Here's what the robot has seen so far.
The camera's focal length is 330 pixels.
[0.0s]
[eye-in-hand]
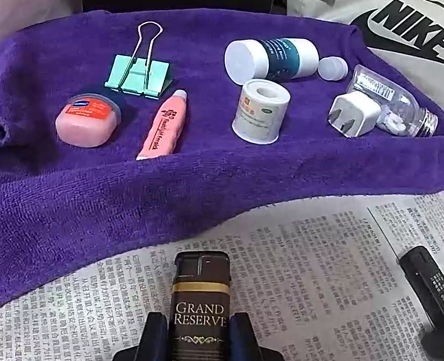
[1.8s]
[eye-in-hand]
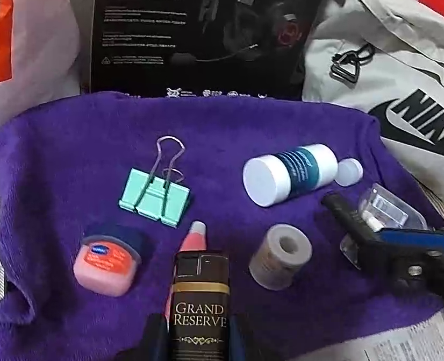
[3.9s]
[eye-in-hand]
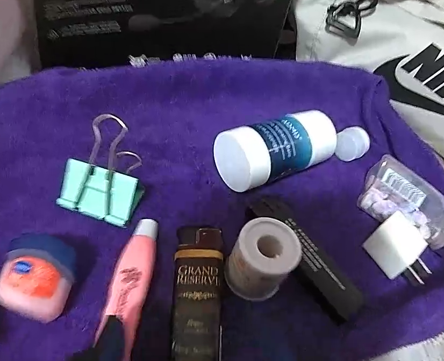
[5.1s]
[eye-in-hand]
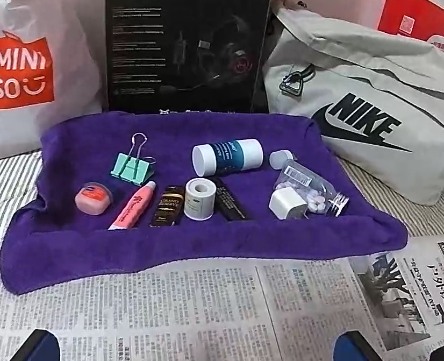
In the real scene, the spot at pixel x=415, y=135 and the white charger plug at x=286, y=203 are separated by 0.213 meters, point to point.
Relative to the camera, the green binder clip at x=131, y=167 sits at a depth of 0.354 meters.
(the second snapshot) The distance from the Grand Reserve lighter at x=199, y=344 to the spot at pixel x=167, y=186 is 0.120 meters.
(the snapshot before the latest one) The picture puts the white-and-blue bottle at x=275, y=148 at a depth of 0.181 meters.
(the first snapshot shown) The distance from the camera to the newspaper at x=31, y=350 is 0.098 meters.
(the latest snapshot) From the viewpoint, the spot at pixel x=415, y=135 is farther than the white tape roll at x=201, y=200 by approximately 0.068 meters.
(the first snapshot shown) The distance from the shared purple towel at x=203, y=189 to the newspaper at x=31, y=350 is 0.096 meters.
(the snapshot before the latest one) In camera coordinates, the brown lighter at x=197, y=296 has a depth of 0.137 meters.
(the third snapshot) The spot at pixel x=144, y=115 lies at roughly 0.222 meters from the camera.
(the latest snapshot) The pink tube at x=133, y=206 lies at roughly 0.308 meters from the camera.
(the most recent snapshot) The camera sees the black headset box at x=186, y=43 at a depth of 0.411 meters.
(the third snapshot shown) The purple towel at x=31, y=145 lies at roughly 0.184 meters from the camera.
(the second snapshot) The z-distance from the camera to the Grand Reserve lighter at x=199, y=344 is 0.105 meters.
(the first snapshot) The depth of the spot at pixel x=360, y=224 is 0.175 meters.
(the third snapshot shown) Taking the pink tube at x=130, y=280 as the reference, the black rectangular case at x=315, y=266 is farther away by 0.023 meters.
